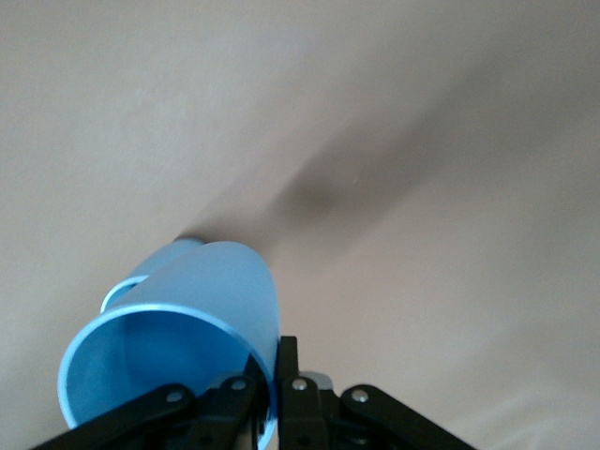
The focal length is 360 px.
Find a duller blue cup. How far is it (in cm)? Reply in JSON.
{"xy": [146, 330], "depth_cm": 18.1}
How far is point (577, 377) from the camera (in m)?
0.437
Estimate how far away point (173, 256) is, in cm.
30.9
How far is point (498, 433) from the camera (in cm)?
47.0
